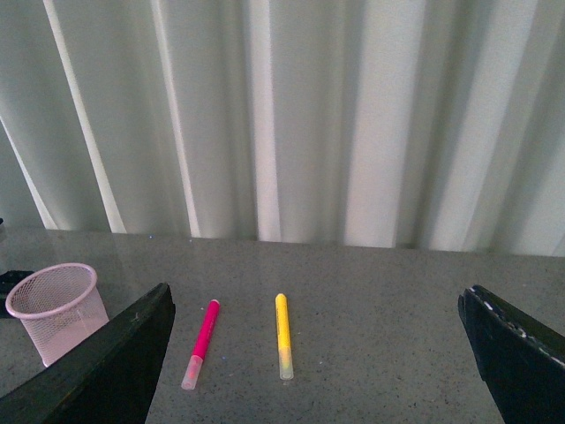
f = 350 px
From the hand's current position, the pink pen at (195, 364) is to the left.
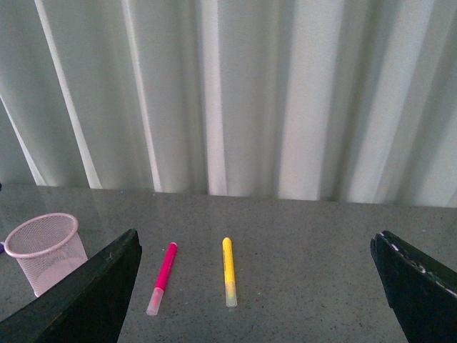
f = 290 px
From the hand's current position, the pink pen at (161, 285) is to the left.
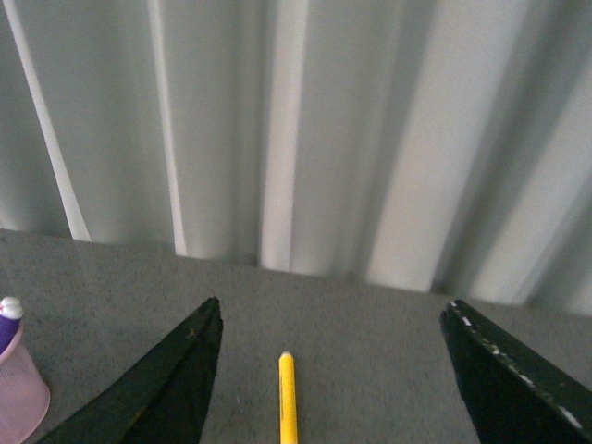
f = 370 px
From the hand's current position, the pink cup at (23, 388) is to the left.
